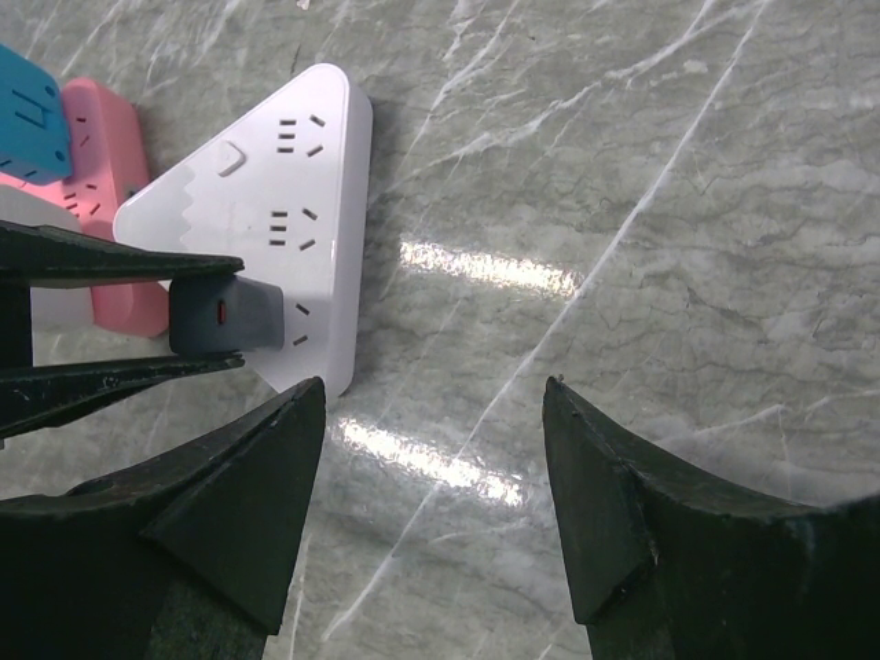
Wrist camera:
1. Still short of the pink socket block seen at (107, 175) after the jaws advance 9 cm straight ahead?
Yes.
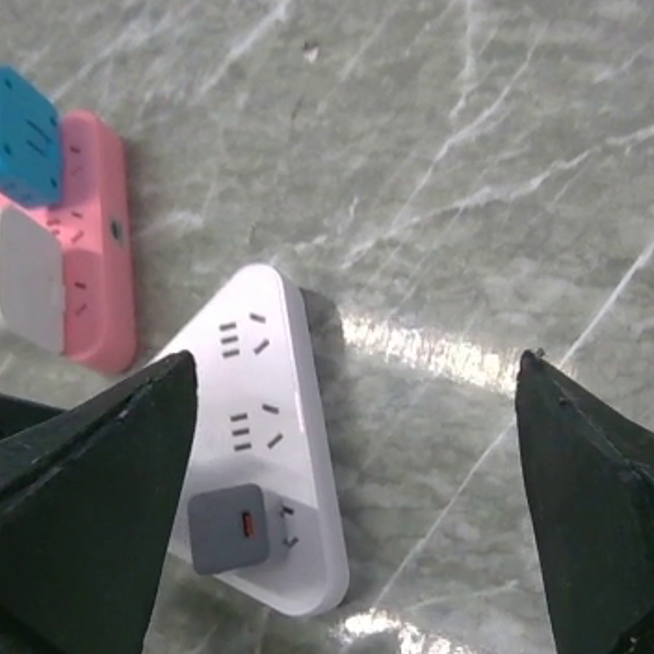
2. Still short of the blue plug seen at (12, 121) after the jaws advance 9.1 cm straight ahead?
Yes.
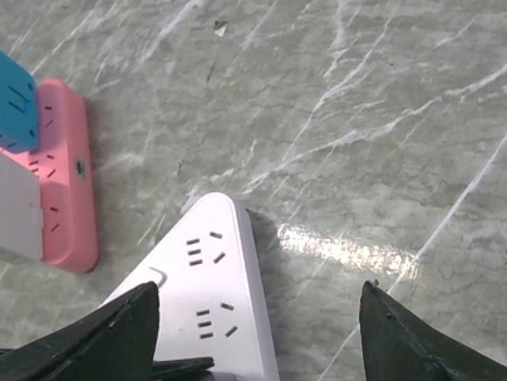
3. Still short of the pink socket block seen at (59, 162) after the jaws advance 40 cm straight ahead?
No.
